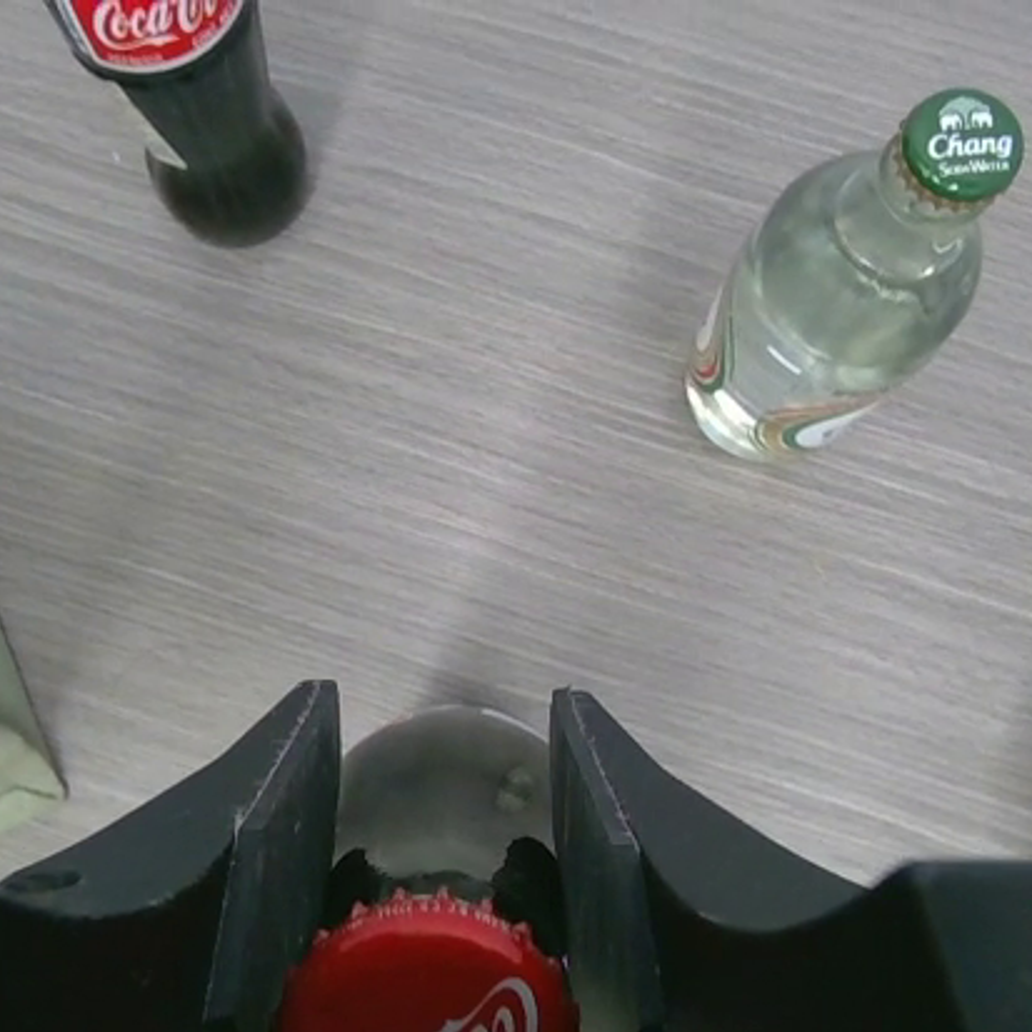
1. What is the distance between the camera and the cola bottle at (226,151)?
0.332 m
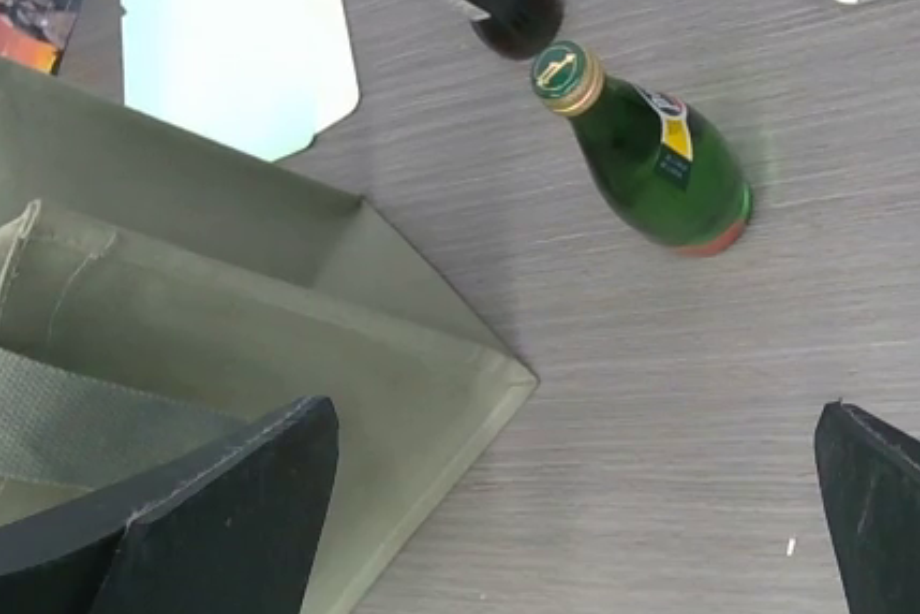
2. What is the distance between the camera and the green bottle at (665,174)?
0.391 m
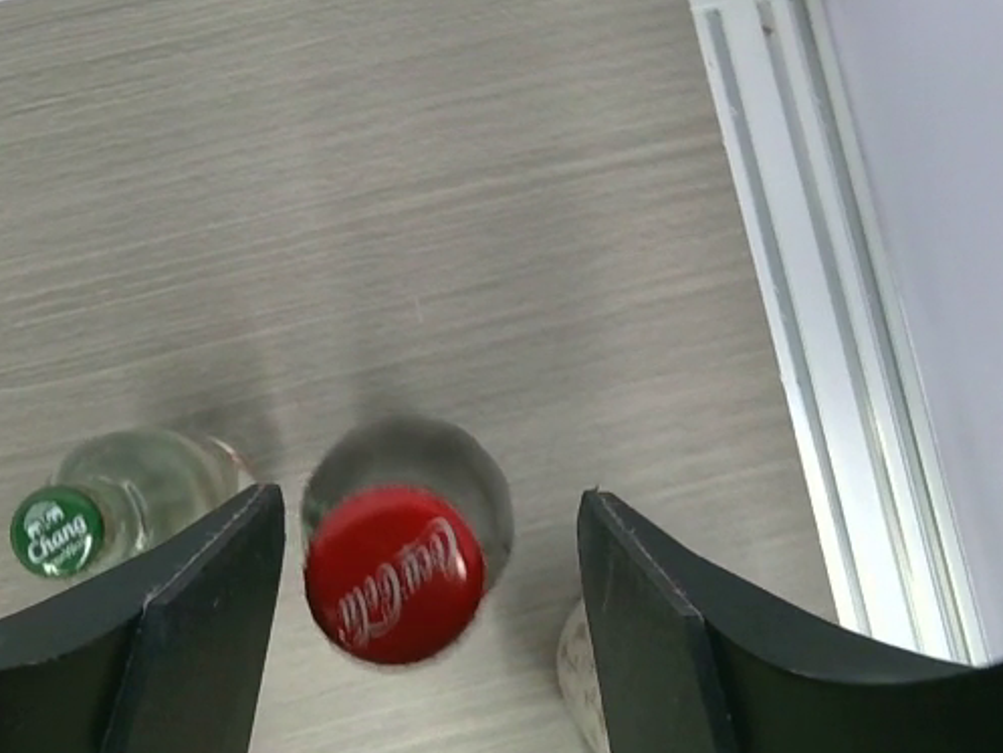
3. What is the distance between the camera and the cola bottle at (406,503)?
0.121 m
